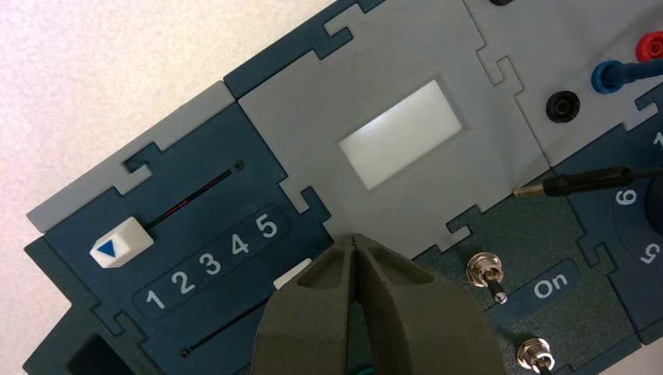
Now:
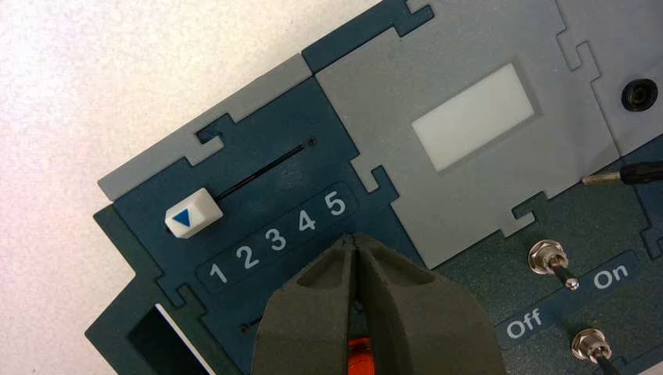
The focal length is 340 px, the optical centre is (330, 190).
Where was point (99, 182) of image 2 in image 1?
[28, 215]
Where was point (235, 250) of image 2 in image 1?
[170, 276]
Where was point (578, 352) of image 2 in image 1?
[523, 362]
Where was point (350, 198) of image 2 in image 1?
[281, 220]
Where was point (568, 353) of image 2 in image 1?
[514, 363]
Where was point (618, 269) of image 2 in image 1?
[558, 278]
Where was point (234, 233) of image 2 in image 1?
[167, 260]
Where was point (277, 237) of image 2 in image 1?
[211, 262]
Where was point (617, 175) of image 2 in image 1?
[541, 187]
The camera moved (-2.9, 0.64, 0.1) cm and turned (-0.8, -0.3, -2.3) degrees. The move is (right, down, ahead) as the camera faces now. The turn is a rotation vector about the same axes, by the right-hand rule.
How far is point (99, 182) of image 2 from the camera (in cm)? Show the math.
In image 1: (28, 215)
Lens distortion: small
With the camera's turn undone = (28, 215) rotated by (0.8, 0.3, 2.3) degrees = (31, 198)
Shift in x = 31 - 99 = -68 px
Pixels from centre = 31 - 330 = -299 px
Depth = (focal length · move right - pixels from centre · move ahead) / shift = (340 · (-2.9) - (-299) · 0.1) / (-68) = (-986 - (-29.9)) / (-68) = -956.1 / (-68) = 14.1 cm
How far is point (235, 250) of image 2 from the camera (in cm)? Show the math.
In image 1: (170, 276)
Lens distortion: small
With the camera's turn undone = (170, 276) rotated by (0.8, 0.3, 2.3) degrees = (169, 264)
Shift in x = 169 - 235 = -66 px
Pixels from centre = 169 - 330 = -161 px
Depth = (focal length · move right - pixels from centre · move ahead) / shift = (340 · (-2.9) - (-161) · 0.1) / (-66) = (-986 - (-16.1)) / (-66) = -969.9 / (-66) = 14.7 cm
